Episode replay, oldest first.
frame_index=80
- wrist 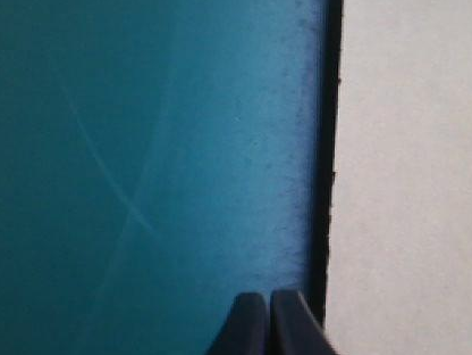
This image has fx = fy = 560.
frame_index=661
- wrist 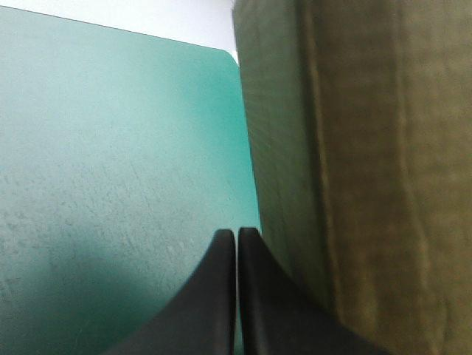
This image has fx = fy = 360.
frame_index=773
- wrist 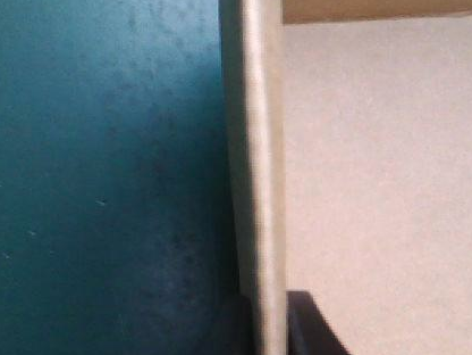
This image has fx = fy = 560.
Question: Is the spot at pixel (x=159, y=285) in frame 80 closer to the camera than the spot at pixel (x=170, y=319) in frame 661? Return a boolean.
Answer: false

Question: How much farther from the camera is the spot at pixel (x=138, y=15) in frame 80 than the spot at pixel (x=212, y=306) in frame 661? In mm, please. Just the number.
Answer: 198

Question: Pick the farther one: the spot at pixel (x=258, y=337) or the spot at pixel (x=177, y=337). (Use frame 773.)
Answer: spot at pixel (x=177, y=337)

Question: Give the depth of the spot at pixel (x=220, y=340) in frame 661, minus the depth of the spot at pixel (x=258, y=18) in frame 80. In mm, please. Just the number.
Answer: -214

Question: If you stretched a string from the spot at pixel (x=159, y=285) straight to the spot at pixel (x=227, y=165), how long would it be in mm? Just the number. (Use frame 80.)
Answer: 62

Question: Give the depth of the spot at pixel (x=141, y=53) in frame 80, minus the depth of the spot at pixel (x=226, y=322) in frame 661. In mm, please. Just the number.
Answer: 199

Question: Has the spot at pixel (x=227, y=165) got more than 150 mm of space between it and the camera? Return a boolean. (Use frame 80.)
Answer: true

